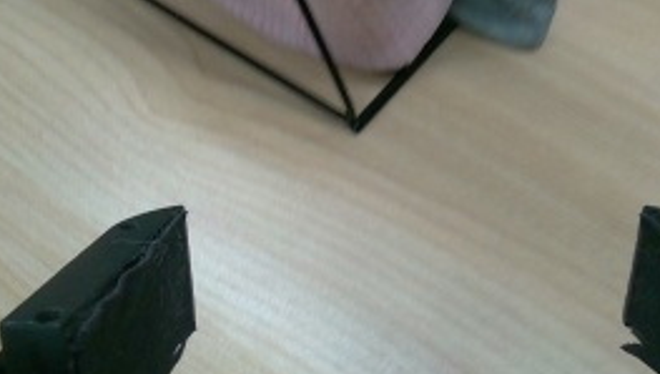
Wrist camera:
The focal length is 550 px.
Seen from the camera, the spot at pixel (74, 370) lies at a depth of 2.5 inches.
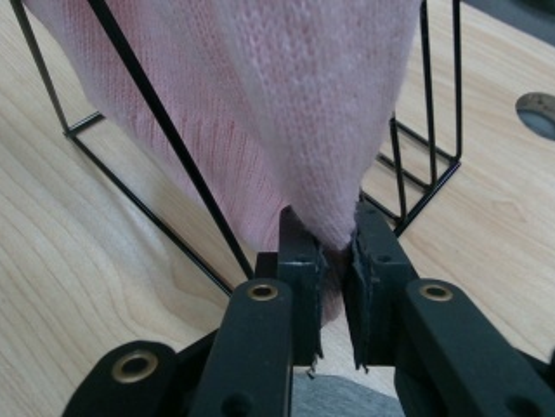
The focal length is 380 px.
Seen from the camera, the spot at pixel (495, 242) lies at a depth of 8.2 inches.
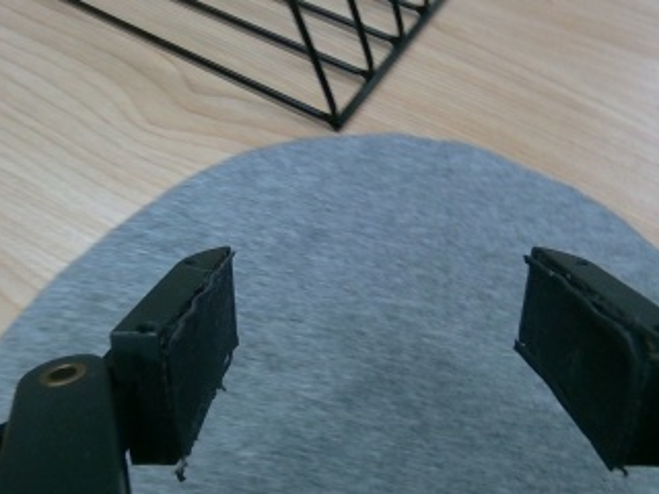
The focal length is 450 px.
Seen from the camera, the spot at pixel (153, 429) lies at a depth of 2.7 inches.
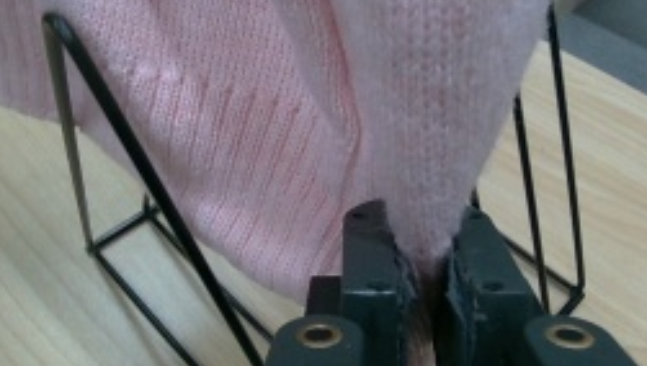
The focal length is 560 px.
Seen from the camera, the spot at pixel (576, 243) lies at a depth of 10.5 inches.
